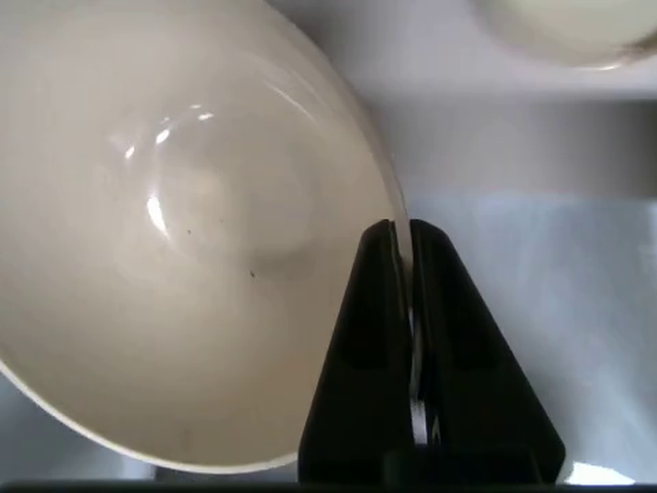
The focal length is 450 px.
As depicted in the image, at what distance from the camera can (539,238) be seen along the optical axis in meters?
0.662

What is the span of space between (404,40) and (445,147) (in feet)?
0.964

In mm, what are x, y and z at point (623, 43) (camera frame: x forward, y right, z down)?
(275, 193, -133)

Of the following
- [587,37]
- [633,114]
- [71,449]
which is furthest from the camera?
[71,449]

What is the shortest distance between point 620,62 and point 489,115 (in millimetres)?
309

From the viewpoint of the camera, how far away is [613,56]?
27.7 cm

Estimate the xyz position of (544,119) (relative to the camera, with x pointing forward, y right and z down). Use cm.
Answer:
(55.8, 28.0, -16.5)

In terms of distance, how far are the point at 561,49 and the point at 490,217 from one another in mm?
419

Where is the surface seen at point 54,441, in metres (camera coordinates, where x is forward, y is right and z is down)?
(0.703, -0.404, 0.290)

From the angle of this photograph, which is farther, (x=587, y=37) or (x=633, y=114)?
(x=633, y=114)

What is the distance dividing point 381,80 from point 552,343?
503 millimetres

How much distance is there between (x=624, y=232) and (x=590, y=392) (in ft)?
0.791

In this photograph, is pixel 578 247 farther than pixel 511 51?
Yes

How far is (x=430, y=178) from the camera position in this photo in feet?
1.987

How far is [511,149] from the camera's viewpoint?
0.571 meters

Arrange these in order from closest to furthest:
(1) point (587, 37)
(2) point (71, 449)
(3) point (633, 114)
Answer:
(1) point (587, 37) < (3) point (633, 114) < (2) point (71, 449)

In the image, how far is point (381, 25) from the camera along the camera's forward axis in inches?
12.92

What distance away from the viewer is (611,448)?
0.595 m

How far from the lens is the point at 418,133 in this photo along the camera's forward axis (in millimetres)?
609

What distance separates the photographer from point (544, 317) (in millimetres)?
645

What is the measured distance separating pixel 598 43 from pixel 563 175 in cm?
30.1

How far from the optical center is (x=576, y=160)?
54.6 cm

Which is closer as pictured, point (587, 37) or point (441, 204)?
point (587, 37)
